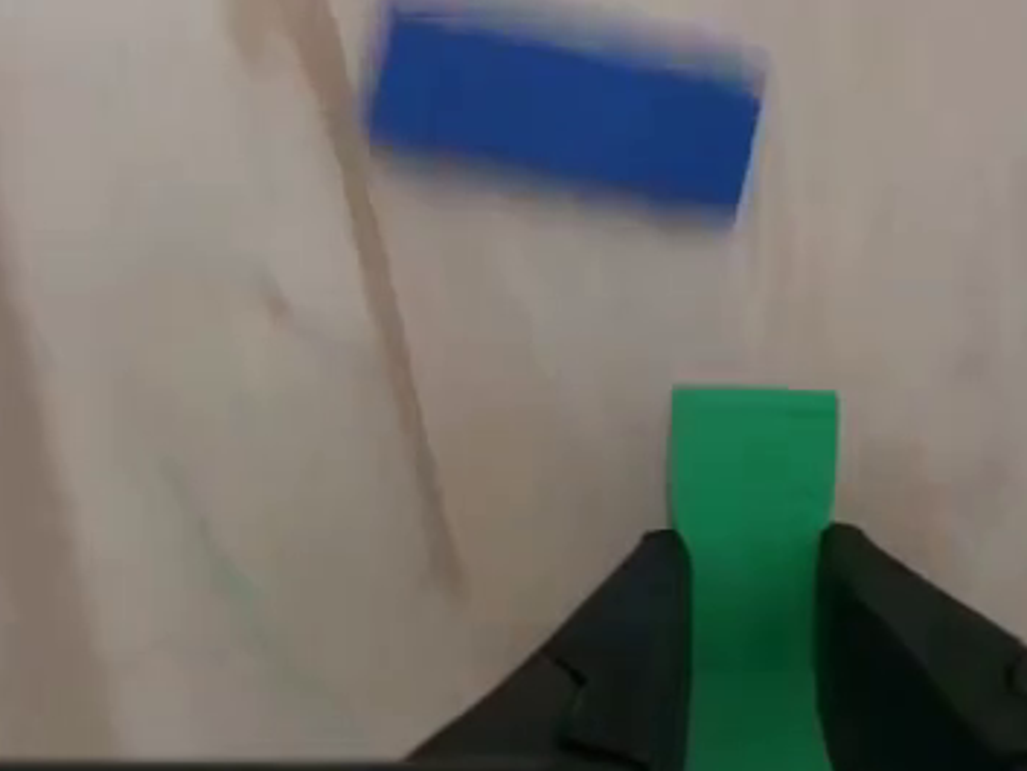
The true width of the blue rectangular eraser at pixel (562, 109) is 2 centimetres.
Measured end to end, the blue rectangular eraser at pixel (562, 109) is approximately 5 centimetres.
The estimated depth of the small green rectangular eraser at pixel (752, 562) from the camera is 10 centimetres.
